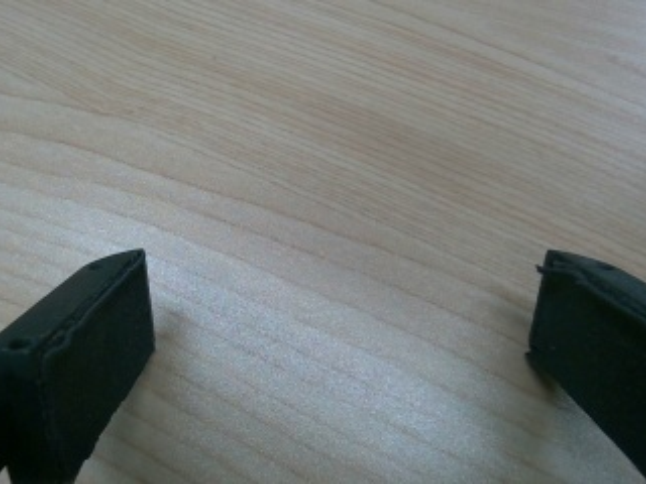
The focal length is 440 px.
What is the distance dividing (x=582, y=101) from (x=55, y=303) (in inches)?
5.98

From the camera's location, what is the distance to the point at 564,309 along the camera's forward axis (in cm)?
8.0

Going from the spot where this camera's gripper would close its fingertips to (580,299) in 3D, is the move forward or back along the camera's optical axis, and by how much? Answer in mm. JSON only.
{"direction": "back", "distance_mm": 37}

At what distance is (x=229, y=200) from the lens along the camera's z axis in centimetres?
12.0

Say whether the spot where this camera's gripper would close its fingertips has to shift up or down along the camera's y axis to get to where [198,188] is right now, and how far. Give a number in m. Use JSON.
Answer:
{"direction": "up", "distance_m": 0.021}

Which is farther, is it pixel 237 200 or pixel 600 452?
pixel 237 200

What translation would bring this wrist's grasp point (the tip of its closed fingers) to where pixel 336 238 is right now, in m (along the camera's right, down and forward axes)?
(-0.001, -0.007, 0.004)

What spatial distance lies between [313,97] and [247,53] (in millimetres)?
29

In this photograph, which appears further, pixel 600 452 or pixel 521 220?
pixel 521 220

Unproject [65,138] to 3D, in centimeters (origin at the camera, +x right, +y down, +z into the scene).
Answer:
(-7.6, -3.1, 12.6)

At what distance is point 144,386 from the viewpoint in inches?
3.86

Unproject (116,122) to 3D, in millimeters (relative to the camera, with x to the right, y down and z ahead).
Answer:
(-62, -36, 129)

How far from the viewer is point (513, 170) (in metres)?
0.13

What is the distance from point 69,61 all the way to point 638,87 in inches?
7.22

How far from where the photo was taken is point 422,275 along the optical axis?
11.3 centimetres

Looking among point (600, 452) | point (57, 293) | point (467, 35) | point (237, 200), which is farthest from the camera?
point (467, 35)

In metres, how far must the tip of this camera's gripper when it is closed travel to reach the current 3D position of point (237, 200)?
0.03

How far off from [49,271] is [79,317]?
2.27 inches

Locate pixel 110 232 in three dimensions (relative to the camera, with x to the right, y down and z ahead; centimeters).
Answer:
(-5.6, -0.2, 11.4)

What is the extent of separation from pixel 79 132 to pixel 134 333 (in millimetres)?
79

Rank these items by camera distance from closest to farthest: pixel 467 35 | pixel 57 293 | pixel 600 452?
1. pixel 57 293
2. pixel 600 452
3. pixel 467 35

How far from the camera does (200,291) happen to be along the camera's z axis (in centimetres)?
10.8

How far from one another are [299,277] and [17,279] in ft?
0.23

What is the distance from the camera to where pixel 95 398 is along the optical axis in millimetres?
65

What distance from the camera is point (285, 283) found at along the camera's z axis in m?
0.11

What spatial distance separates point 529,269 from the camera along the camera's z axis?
0.11 metres

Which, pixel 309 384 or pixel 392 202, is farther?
pixel 392 202
